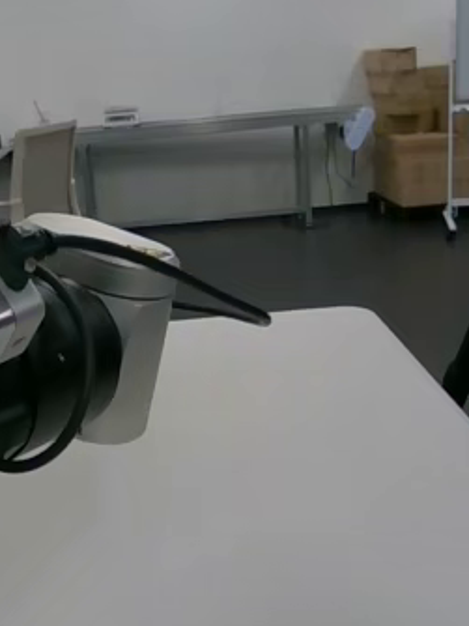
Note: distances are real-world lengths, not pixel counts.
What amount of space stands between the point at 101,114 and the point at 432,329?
299.9 cm

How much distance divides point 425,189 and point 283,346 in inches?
166.87

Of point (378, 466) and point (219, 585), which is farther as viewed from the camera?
point (378, 466)

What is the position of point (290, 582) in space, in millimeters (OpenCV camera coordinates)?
(44, 216, 603)

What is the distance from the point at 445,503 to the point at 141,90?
4.863 metres

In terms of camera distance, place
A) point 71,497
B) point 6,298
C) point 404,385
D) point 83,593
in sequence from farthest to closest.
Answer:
point 404,385 > point 71,497 > point 83,593 > point 6,298

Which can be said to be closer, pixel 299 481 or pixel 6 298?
pixel 6 298

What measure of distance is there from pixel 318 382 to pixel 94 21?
4.677 m

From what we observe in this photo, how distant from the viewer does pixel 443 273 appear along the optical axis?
13.430 ft

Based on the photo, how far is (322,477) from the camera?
75.3cm

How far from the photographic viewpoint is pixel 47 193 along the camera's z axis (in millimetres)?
3042

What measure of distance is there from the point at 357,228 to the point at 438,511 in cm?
462.0

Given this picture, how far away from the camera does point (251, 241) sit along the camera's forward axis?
503.5cm

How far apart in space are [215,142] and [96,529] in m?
4.822

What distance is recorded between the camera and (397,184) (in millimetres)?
5093

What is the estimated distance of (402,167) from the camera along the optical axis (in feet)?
16.442

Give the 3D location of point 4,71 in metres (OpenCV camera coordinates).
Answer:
(-1.621, -1.705, 5.022)

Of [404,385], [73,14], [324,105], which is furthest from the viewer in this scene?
[324,105]

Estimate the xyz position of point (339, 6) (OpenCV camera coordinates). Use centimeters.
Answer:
(74.0, -217.5, 514.5)

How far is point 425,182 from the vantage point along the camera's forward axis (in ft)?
16.560

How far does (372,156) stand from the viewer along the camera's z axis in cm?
547.9

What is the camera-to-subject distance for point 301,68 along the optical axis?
5221 mm

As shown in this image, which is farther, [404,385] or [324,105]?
[324,105]
